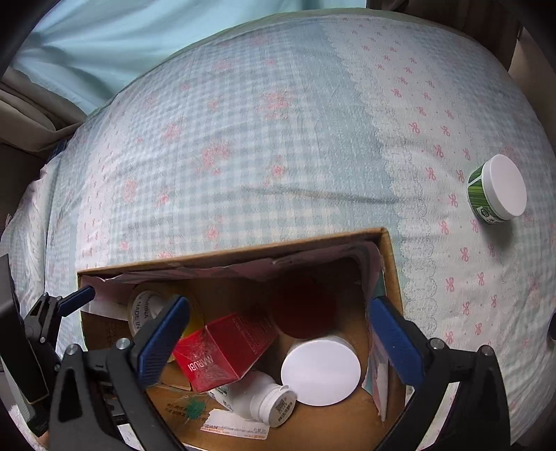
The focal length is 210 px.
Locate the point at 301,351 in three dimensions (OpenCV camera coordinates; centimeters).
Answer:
(1.8, 9.2, 15.1)

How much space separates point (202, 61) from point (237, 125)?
228 mm

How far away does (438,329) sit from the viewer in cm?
15.9

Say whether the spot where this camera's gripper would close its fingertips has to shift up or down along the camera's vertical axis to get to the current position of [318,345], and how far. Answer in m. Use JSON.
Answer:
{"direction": "down", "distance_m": 0.049}

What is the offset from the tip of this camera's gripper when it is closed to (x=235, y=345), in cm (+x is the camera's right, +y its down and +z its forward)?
(-3.0, 3.8, 0.0)

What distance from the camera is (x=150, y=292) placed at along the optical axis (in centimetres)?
21.2

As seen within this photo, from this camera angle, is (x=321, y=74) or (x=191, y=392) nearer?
(x=191, y=392)

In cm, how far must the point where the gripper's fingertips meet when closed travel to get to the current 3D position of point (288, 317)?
7.8

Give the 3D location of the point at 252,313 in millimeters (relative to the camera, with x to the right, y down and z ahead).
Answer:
(-23, 70, 183)

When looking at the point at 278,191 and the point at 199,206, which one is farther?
the point at 199,206

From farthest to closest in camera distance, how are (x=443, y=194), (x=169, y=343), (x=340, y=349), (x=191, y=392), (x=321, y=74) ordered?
(x=321, y=74) > (x=191, y=392) > (x=443, y=194) > (x=340, y=349) > (x=169, y=343)

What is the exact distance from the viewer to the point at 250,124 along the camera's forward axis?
0.237m

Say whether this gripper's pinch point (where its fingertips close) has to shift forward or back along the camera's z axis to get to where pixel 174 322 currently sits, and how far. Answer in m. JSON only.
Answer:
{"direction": "back", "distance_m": 0.040}

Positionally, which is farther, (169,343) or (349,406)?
(349,406)

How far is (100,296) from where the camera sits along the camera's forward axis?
196 millimetres

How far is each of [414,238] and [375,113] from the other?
0.491 feet

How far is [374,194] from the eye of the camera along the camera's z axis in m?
0.193

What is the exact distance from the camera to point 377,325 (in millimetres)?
95

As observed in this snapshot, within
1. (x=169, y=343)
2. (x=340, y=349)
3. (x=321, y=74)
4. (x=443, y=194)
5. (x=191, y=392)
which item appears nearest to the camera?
(x=169, y=343)

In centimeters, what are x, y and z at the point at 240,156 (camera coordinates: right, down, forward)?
(-4.3, -9.3, 23.3)

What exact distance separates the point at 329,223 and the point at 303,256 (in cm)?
7.9

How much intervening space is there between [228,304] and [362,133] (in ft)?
0.771

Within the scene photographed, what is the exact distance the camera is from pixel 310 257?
142 millimetres

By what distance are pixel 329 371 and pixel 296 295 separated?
78mm

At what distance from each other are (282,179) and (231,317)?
0.143m

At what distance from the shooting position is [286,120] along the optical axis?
226mm

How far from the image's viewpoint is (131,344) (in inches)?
2.46
